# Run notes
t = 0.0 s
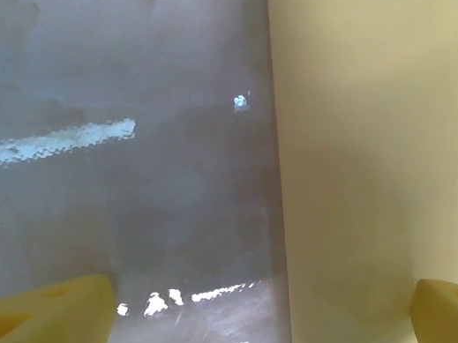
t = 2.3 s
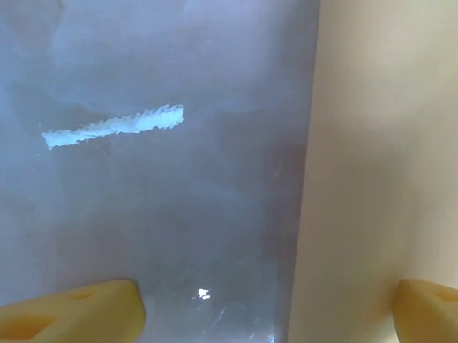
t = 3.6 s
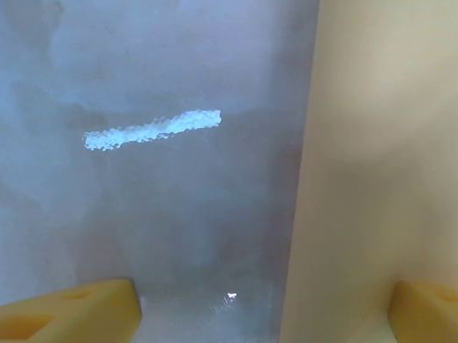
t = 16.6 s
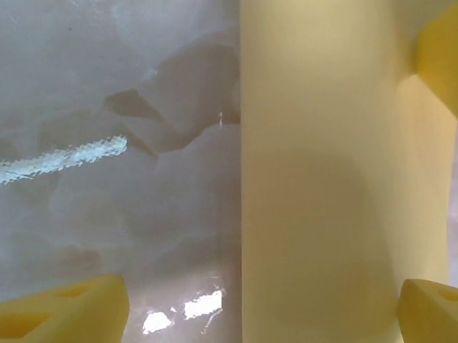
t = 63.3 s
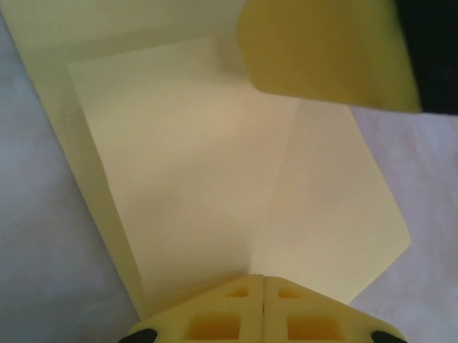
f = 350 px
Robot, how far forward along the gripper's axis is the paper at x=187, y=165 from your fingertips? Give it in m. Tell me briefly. That'd be 0.016 metres.
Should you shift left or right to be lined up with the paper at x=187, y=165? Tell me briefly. Going by the photo, left.
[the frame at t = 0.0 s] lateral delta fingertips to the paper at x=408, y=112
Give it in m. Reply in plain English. 0.044 metres to the right to line up with the paper at x=408, y=112.
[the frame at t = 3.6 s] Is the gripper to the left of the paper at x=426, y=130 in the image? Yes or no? yes
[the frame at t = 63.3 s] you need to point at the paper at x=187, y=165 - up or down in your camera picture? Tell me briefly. I'd say up.
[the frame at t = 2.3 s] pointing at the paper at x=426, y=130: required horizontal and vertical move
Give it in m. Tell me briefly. Correction is 0.042 metres to the right and 0.041 metres up.
